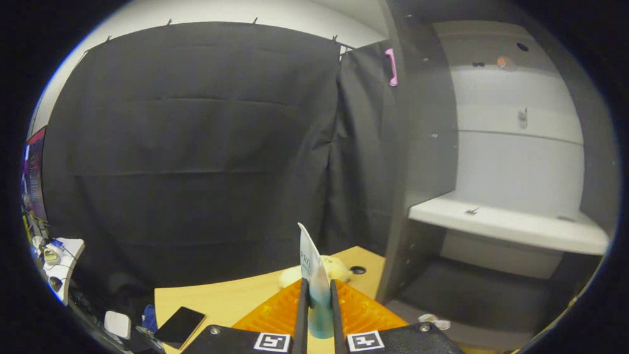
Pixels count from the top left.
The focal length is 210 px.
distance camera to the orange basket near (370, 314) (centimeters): 8.1
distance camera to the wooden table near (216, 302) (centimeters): 38.3
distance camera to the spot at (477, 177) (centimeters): 35.2
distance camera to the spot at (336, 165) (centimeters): 108.1
